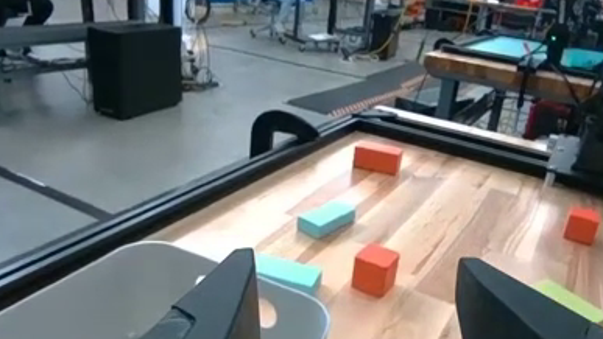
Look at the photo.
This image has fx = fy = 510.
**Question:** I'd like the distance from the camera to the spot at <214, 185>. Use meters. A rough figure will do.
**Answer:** About 0.56 meters

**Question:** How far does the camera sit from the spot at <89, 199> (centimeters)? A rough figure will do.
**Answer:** About 233 centimeters

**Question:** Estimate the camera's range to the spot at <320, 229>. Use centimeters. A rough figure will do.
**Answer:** About 49 centimeters

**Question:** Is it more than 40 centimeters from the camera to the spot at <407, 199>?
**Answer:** Yes

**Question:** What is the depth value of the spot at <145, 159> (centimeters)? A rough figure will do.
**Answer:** About 280 centimeters

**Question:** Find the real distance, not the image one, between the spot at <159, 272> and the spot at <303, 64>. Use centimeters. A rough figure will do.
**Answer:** About 505 centimeters

